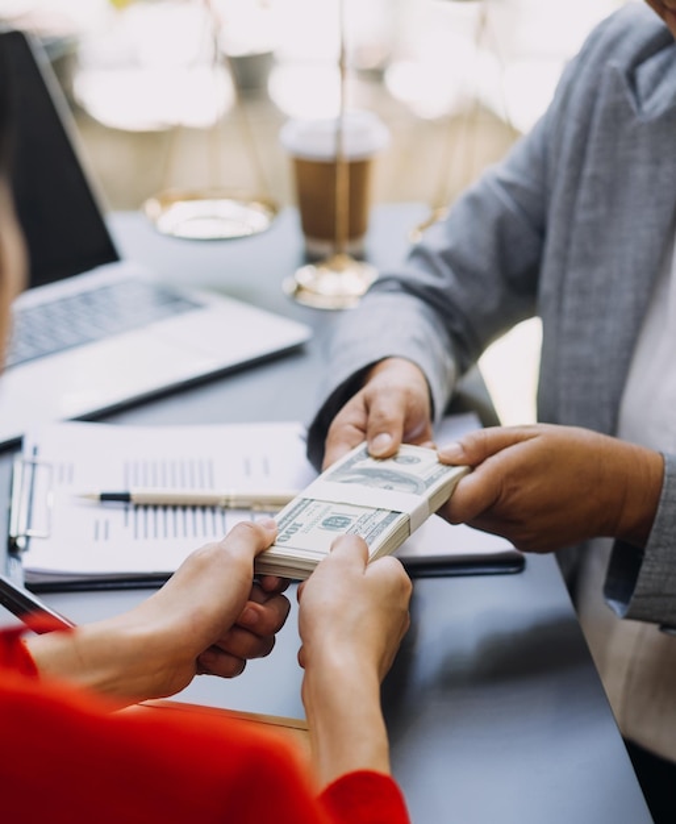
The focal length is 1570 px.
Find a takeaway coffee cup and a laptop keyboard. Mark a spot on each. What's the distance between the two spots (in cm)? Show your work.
Takeaway coffee cup: pixel (324, 177), depth ≈ 127.2 cm
Laptop keyboard: pixel (90, 317), depth ≈ 116.8 cm
Gap across the image ≈ 21.1 cm
Depth gap = 127.2 − 116.8 = 10.4 cm
Straight-line distance = √(gap across the image² + depth gap²) = √(21.1² + 10.4²) = 23.5 cm
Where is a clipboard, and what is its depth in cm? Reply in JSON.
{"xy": [178, 531], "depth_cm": 90.3}
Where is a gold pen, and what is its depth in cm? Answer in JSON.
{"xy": [197, 498], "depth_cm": 92.2}
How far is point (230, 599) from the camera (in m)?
0.78
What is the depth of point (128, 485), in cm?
94.2
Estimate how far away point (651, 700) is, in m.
0.99
